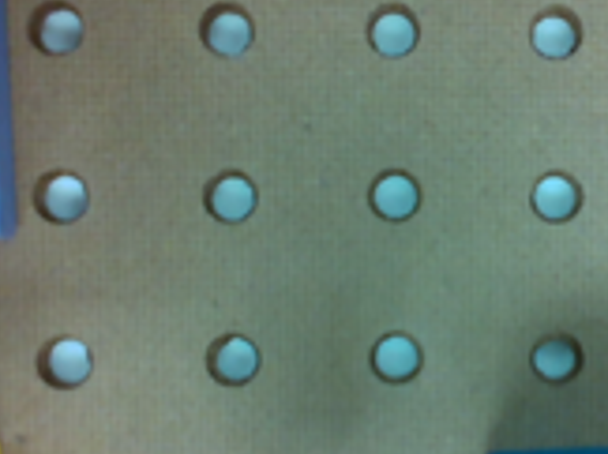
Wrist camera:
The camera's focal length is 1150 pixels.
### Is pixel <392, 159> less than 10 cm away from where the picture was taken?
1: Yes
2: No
2

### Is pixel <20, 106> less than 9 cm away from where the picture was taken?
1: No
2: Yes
1

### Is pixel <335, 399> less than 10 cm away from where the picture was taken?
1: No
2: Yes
1

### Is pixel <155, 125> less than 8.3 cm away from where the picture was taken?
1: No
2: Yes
1

